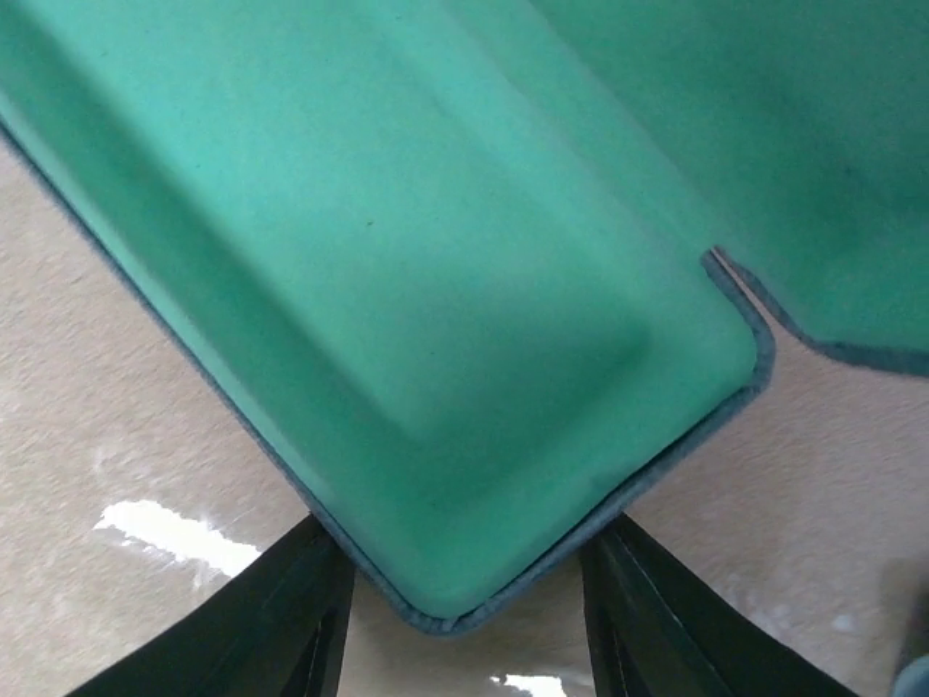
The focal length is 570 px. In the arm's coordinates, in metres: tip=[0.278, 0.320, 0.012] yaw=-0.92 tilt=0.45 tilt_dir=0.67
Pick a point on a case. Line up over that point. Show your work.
Case: pixel (436, 334)
Spot straight below the gripper: (468, 543)
Error right in the image ≈ -0.006 m
Error up in the image ≈ 0.035 m
Image right, in the arm's axes = (cos(yaw), sin(yaw)) = (cos(-0.92), sin(-0.92)) = (0.606, -0.796)
Image up, in the arm's axes = (-sin(yaw), cos(yaw)) = (0.796, 0.606)
Move = error right · image right + error up · image up = -0.006 · (0.606, -0.796) + 0.035 · (0.796, 0.606) = (0.024, 0.026) m
Target = tip + move = (0.278, 0.320) + (0.024, 0.026) = (0.302, 0.346) m
Length of the move = √(0.024² + 0.026²) = 0.035 m
Lined up to begin with (within 0.02 m)? 0.035 ≥ 0.02, so no
